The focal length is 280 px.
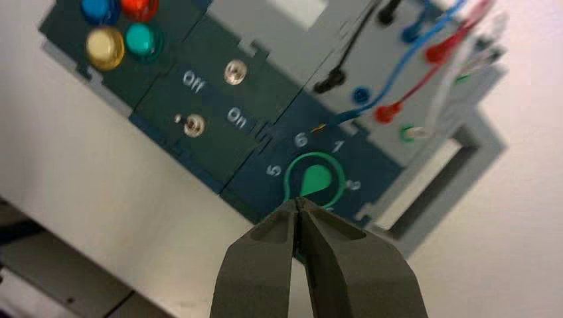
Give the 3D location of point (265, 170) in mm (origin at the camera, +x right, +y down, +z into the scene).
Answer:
(-10, 8, 224)

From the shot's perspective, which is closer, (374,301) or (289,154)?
(374,301)

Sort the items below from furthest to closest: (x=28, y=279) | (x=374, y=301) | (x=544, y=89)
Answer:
1. (x=28, y=279)
2. (x=544, y=89)
3. (x=374, y=301)

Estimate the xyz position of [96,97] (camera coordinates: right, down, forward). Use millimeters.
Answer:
(-212, -74, 329)

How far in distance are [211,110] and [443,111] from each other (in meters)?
0.178

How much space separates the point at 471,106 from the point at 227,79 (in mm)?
185

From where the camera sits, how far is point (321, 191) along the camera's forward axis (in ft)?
0.664

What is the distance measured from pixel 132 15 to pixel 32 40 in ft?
0.678

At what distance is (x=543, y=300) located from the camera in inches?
11.45

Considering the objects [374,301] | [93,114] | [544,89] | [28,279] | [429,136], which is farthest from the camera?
[28,279]

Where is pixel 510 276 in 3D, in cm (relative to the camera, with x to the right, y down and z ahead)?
(24.4, 12.2, 29.3)

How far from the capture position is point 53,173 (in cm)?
33.9

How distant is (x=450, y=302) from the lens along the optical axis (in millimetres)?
300

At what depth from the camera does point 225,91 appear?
224mm

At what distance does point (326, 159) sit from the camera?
200mm

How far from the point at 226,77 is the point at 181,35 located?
0.050m

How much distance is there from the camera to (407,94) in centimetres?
21.0

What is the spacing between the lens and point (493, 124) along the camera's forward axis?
287 mm

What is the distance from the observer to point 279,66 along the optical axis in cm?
21.9

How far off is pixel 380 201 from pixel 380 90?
0.278ft

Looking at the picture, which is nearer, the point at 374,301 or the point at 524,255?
the point at 374,301

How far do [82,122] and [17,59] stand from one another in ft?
0.365
